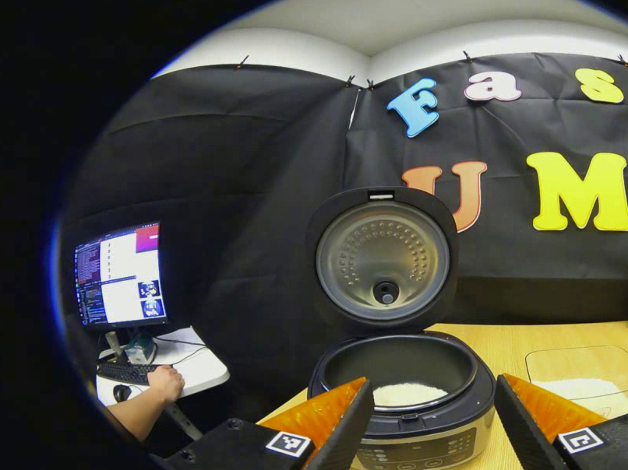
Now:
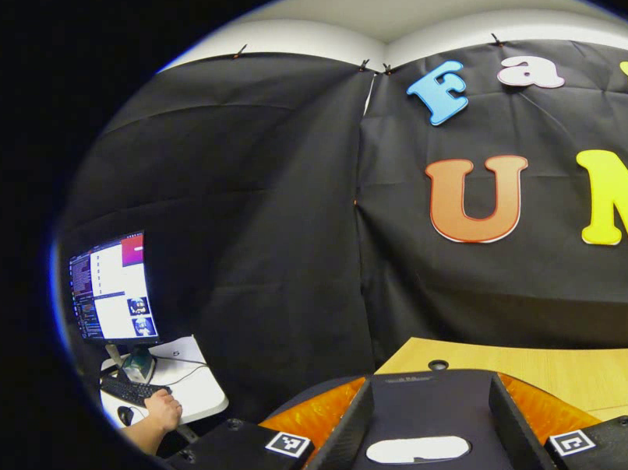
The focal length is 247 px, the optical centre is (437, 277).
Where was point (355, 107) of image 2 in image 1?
[342, 120]
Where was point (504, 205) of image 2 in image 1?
[467, 202]
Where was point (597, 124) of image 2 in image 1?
[546, 129]
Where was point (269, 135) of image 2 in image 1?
[268, 144]
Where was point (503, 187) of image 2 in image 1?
[466, 187]
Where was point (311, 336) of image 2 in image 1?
[302, 323]
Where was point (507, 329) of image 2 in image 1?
[475, 308]
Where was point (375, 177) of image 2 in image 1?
[358, 182]
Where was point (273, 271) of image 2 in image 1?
[269, 263]
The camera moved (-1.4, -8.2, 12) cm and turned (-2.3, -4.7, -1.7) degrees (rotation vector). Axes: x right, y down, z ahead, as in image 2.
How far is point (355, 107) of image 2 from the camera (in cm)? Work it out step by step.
Same point in image 1: (342, 120)
Lens distortion: too large to triangulate
Estimated depth ≈ 73.8 cm
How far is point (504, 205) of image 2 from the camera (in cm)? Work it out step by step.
Same point in image 1: (467, 202)
Lens distortion: too large to triangulate
Estimated depth ≈ 63.2 cm
